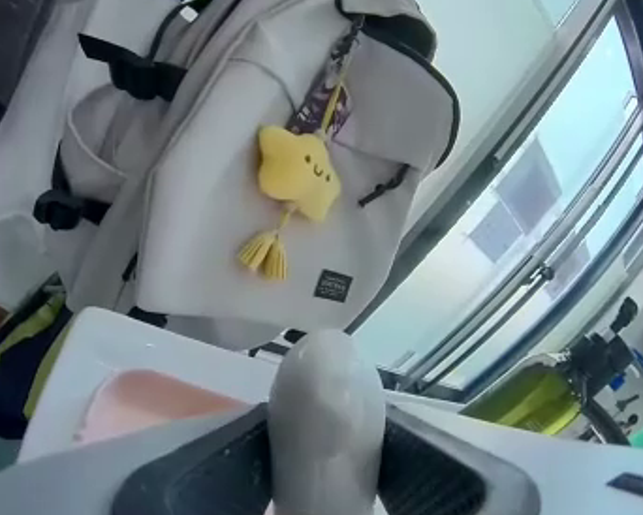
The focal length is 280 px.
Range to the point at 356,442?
~2.9 inches
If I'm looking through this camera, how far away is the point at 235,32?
~5.9 inches
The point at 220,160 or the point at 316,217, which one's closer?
The point at 220,160
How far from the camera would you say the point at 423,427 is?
~2.9 inches
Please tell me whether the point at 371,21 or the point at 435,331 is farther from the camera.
The point at 435,331
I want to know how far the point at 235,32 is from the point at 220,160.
~3.4 inches
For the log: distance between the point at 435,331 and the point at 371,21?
~60.6 inches
